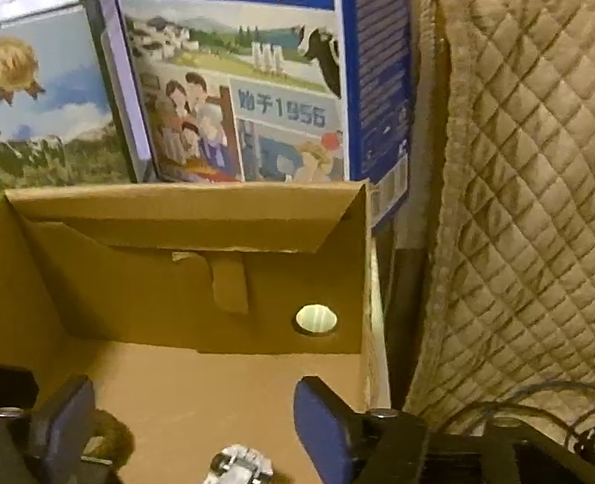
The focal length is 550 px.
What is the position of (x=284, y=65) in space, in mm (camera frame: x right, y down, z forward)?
(-6, -119, 364)

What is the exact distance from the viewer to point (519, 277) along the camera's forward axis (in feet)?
1.74

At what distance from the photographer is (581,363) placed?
614mm

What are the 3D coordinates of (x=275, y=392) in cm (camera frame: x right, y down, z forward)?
(-1.2, 9.2, 33.4)

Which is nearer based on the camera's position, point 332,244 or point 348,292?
point 332,244

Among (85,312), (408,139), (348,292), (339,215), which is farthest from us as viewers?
(408,139)

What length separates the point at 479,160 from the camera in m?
0.47

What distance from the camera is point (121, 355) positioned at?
36.1cm

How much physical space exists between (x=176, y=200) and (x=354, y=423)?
205 mm

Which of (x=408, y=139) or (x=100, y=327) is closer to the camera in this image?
(x=100, y=327)

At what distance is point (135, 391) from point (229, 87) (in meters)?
0.23

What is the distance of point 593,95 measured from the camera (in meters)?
0.43

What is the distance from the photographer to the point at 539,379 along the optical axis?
638 mm

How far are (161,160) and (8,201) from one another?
0.22 meters

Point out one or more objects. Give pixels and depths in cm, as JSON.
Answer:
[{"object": "box", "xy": [189, 205], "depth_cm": 28.3}]

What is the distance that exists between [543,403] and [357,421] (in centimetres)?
65.3

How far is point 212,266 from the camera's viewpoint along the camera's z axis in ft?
1.01

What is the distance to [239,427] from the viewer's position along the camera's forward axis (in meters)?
0.32
